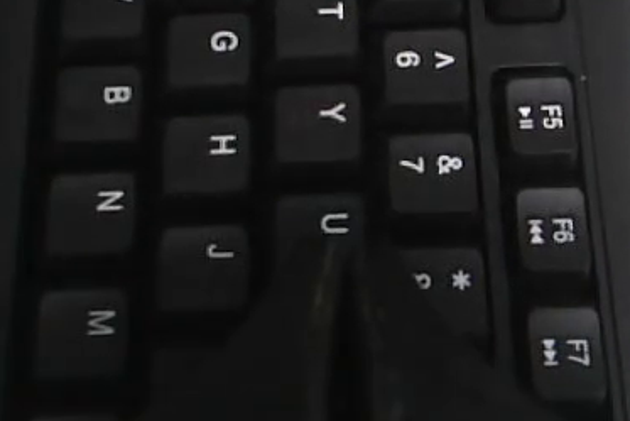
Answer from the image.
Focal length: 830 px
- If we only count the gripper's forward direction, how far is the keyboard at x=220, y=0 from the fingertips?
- 4.7 cm
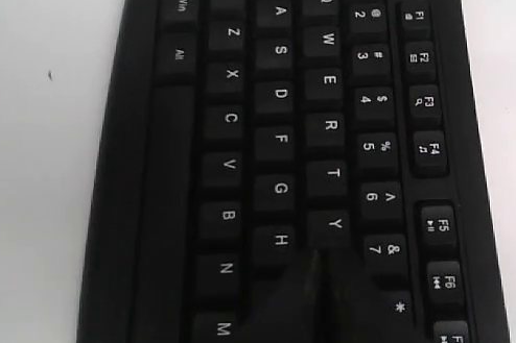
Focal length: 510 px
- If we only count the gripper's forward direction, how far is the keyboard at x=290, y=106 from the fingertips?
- 9.0 cm
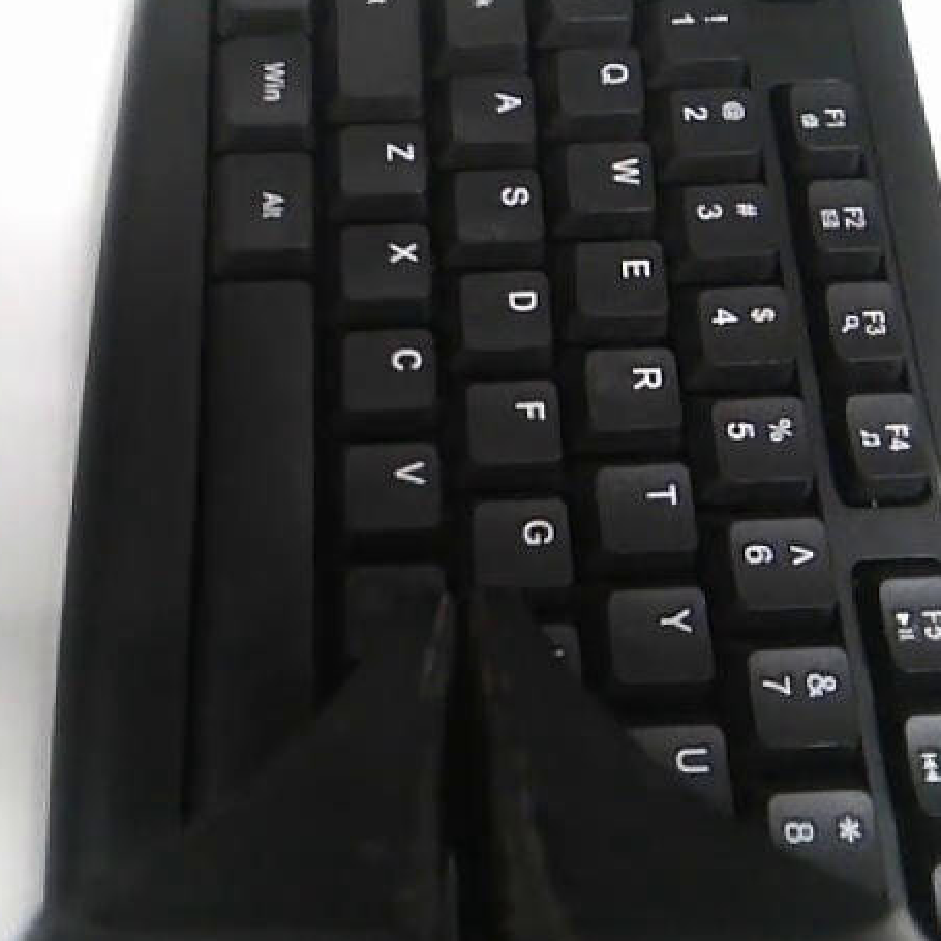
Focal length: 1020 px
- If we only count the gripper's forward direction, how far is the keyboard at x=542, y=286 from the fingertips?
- 6.2 cm
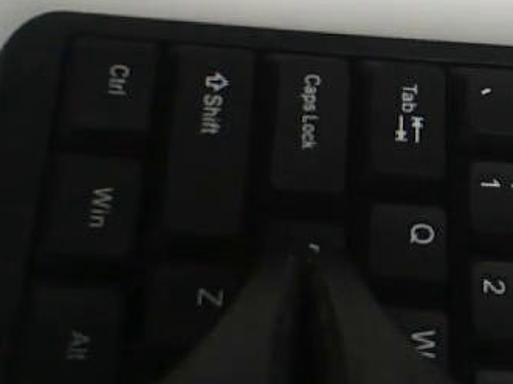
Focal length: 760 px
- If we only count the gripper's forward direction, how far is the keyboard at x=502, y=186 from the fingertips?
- 3.1 cm
